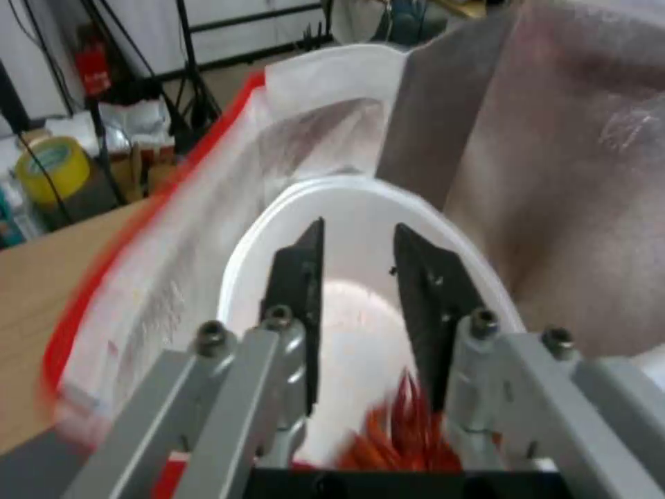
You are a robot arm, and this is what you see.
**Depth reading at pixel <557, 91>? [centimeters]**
Looks like 25.0 centimetres.

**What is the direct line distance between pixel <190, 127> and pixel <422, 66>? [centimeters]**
Looks like 208.9 centimetres.

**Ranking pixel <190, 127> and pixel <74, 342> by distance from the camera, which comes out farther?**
Pixel <190, 127>, it's more distant.

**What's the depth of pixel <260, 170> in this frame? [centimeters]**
The depth is 20.9 centimetres.

